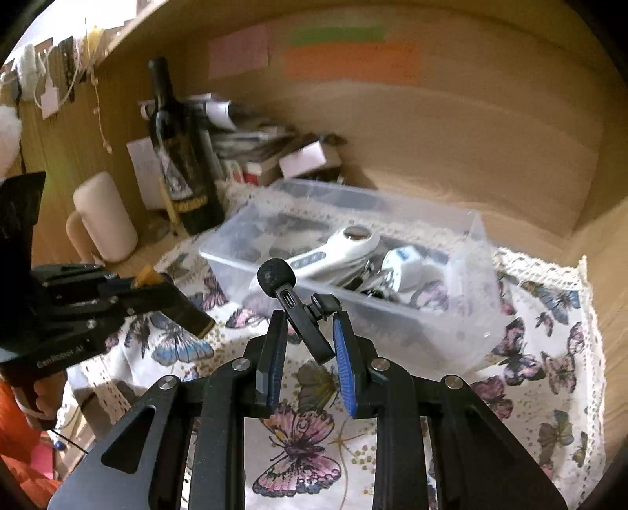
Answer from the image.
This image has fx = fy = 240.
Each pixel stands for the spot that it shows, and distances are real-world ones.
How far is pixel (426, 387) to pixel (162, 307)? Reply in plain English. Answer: About 153mm apart.
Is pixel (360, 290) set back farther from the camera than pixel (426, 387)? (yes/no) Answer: yes
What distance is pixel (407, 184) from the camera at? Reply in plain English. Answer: I'd estimate 347mm.
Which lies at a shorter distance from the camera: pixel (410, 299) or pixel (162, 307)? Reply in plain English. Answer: Pixel (162, 307) is nearer the lens.
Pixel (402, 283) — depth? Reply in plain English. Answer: 232mm, roughly.
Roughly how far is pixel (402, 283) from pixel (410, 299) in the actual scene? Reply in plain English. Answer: I get 22mm.
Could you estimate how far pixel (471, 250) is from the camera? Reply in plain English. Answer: The depth is 228mm.
